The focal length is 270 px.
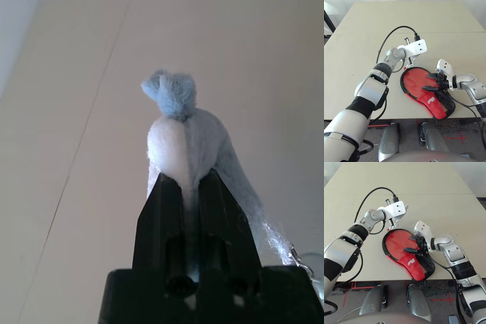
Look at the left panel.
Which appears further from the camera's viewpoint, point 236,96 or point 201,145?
point 236,96

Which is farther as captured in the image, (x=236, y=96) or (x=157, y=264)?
(x=236, y=96)

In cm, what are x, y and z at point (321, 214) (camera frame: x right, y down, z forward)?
(9.3, 3.1, 15.3)

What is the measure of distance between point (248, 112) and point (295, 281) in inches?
6.66

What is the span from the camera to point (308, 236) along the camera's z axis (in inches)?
6.03

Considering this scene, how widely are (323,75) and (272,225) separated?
0.107 meters

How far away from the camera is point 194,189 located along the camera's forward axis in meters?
0.107

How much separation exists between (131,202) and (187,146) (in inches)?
6.59

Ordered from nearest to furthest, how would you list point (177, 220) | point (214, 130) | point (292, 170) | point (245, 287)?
point (245, 287), point (177, 220), point (214, 130), point (292, 170)

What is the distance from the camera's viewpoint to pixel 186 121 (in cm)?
11.8

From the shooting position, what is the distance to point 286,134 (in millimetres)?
183

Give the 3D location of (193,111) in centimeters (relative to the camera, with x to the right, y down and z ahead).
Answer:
(1.4, -2.3, 11.9)

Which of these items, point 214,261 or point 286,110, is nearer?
point 214,261

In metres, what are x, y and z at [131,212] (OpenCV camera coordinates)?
(-0.030, 0.050, 0.264)

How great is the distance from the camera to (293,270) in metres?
0.063

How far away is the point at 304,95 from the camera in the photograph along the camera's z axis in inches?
7.22

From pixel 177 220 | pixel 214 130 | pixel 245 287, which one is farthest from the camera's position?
pixel 214 130

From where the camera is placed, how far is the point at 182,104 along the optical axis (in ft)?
0.379

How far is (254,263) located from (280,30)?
21.2 cm

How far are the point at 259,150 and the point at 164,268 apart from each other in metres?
0.148

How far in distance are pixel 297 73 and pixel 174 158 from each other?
0.456ft

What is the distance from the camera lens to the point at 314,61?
186 millimetres

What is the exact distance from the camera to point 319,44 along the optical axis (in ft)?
0.618
